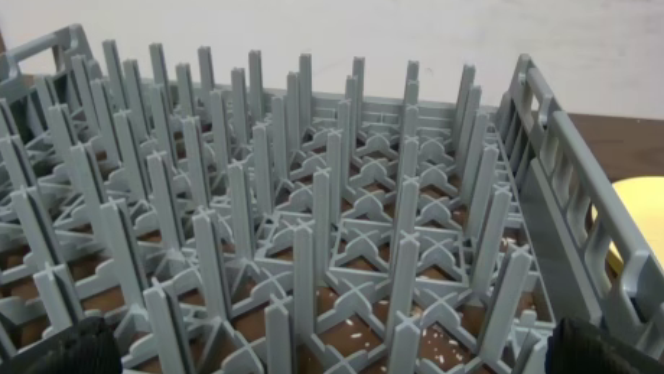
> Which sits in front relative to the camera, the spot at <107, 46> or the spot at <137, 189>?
The spot at <137, 189>.
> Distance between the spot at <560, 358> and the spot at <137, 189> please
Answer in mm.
Around 357mm.
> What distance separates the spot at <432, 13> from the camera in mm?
Around 543mm.
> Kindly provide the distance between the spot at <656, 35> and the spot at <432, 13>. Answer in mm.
Around 253mm.
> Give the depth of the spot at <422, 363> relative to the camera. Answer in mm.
Around 254mm.
